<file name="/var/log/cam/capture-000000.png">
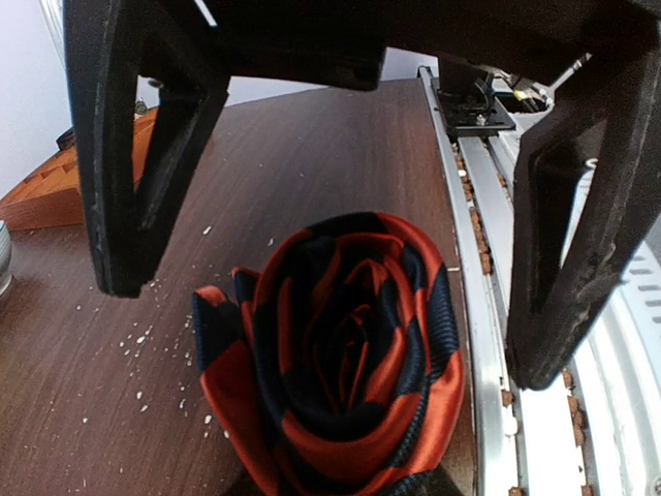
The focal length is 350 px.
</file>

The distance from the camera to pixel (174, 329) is 18.7 centimeters.
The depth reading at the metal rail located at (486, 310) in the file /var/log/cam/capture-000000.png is 16.0 centimeters.
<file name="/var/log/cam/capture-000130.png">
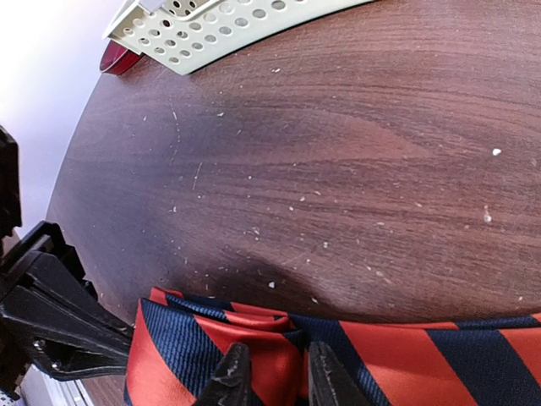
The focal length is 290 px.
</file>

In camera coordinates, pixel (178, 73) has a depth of 22.4 centimeters.
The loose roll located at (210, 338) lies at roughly 8.9 centimeters from the camera.
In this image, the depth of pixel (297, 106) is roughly 14.7 centimeters.
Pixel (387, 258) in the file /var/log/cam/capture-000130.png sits 10.0 centimeters from the camera.
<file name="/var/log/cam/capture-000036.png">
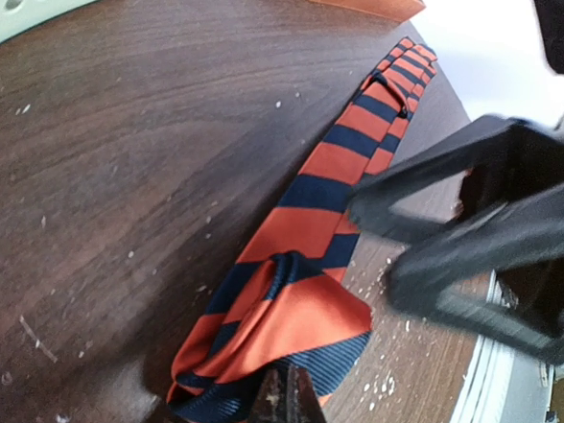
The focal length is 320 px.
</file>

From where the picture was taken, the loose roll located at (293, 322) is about 9.0 centimeters away.
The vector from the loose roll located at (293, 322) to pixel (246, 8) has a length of 19.9 centimeters.
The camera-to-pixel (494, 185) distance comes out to 11.0 centimeters.
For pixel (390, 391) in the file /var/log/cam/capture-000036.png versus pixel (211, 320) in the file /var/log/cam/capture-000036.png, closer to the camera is pixel (211, 320) in the file /var/log/cam/capture-000036.png.
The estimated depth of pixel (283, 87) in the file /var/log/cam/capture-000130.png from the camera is 15.7 centimeters.
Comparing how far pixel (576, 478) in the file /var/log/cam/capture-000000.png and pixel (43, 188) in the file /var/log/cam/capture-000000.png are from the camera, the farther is pixel (43, 188) in the file /var/log/cam/capture-000000.png.
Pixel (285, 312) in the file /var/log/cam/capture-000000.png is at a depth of 7.9 centimeters.
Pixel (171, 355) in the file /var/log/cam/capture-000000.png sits 17.3 centimeters from the camera.
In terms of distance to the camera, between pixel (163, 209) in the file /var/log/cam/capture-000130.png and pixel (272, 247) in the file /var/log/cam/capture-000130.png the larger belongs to pixel (163, 209) in the file /var/log/cam/capture-000130.png.
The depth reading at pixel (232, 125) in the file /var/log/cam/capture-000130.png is 17.3 centimeters.
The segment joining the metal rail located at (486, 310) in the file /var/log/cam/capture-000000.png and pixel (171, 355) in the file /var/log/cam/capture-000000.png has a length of 16.9 centimeters.
